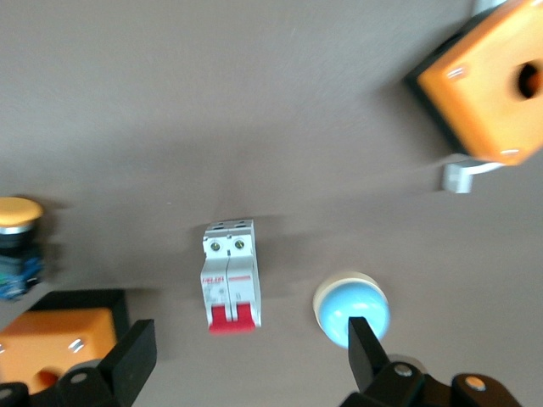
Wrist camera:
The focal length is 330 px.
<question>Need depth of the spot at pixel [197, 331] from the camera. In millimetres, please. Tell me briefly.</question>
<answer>The camera is separated from the spot at pixel [197, 331] by 316 millimetres.</answer>
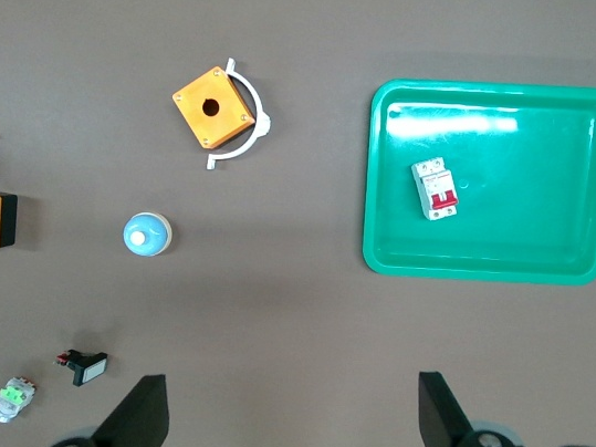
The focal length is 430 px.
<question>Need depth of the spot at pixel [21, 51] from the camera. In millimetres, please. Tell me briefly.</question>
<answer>The camera is separated from the spot at pixel [21, 51] by 623 millimetres.</answer>
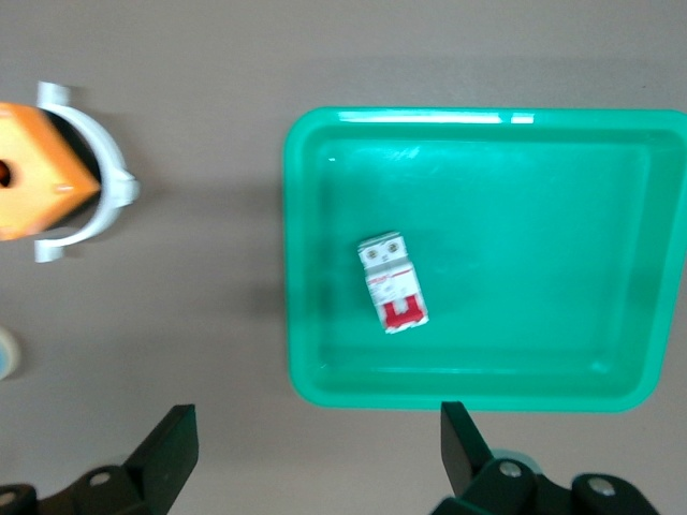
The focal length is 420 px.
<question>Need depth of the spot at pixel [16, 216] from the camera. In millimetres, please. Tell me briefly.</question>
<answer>The camera is separated from the spot at pixel [16, 216] by 310 millimetres.</answer>
